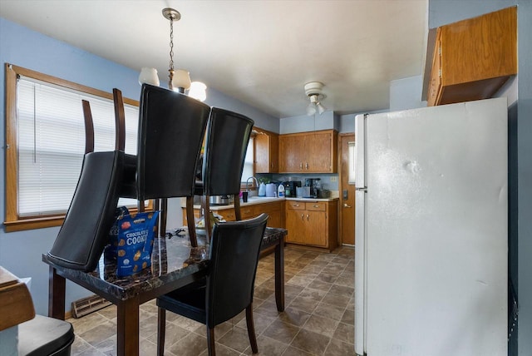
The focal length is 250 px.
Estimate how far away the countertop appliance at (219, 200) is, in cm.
334.1
